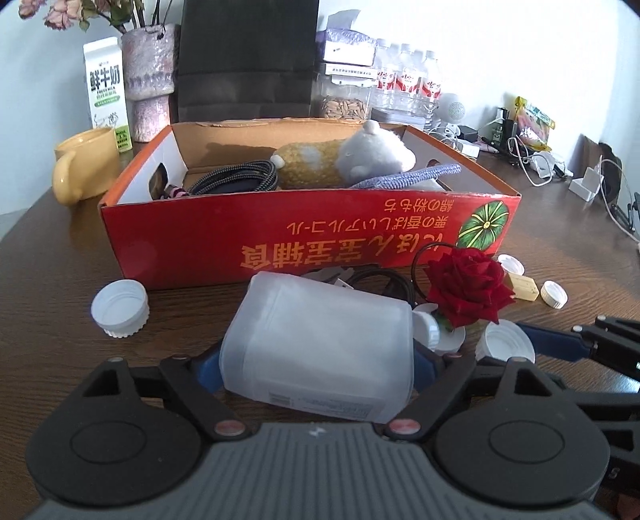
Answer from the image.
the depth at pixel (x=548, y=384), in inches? I'd say 2.6 in.
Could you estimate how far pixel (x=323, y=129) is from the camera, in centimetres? About 36.3 cm.
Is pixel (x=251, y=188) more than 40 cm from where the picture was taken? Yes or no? no
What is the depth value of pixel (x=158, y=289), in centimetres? 19.1 cm or so.
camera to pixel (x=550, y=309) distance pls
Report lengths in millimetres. That's 210 mm.
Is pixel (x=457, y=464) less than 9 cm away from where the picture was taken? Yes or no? yes
